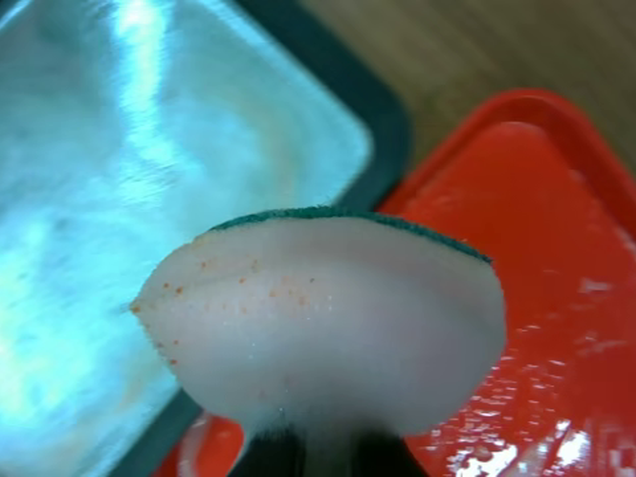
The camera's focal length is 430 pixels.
- excess range of the point at (x=631, y=288) relative to the point at (x=138, y=80) (cm): 5.2
- the point at (x=25, y=390) depth value (cm): 20.2
- depth at the silvery black-rimmed pan located at (x=65, y=227) (cm): 20.1
